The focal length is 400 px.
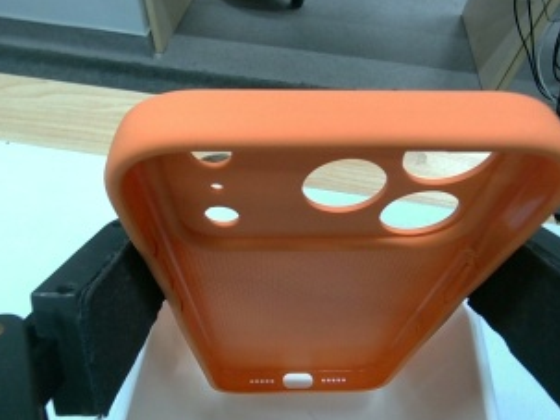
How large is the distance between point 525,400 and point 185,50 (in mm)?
1505

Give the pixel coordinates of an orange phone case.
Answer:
(342, 263)

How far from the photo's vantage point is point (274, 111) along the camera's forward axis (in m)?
0.055

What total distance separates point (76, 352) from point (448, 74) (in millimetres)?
1610

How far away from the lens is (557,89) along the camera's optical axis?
137.5 centimetres

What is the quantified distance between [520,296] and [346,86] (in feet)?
4.536

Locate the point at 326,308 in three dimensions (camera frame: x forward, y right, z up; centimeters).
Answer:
(10.9, 1.3, -2.6)

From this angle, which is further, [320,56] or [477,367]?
[320,56]

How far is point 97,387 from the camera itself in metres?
0.068

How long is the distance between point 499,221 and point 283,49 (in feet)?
5.059

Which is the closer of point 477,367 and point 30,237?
point 477,367

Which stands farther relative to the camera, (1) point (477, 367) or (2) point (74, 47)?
(2) point (74, 47)

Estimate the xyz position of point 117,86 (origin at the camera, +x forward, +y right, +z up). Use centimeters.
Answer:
(133.4, -54.3, 41.4)

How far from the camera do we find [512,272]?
0.267 feet

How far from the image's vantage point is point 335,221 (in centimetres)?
7.9

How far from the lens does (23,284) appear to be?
219 mm

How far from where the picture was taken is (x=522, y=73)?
1.446 meters

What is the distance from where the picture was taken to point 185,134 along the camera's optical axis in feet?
0.175
